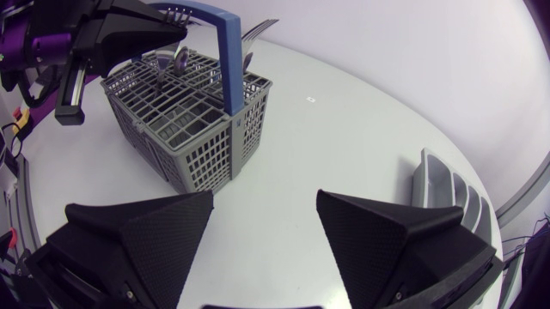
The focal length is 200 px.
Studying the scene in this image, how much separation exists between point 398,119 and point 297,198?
1.285ft

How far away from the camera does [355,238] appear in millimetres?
66

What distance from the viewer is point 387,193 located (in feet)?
0.922

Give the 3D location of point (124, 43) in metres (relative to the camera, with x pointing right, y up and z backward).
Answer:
(-0.111, 0.079, -0.106)

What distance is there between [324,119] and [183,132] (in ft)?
0.987

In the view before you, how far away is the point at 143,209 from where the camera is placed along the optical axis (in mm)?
53

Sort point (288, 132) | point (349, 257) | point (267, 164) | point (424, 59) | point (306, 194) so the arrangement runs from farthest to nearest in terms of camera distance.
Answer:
point (424, 59) > point (288, 132) > point (267, 164) > point (306, 194) > point (349, 257)

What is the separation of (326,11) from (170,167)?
63.0 centimetres

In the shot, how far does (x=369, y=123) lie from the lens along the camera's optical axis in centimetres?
40.6

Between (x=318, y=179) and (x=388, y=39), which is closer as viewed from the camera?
(x=318, y=179)

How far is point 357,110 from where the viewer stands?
434mm

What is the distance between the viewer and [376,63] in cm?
52.0

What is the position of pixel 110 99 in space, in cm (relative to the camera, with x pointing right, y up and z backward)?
(-20.8, 6.1, -19.3)

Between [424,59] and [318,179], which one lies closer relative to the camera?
[318,179]

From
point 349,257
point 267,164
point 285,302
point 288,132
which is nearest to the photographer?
point 349,257

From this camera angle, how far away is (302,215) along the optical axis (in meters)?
0.245

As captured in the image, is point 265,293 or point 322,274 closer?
point 265,293

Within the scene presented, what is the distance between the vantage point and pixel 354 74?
23.18 inches

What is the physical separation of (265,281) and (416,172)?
0.327 meters

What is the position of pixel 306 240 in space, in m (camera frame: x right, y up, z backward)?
(0.049, -0.121, -0.221)

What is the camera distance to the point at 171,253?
0.060m

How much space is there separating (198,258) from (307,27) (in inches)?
27.54
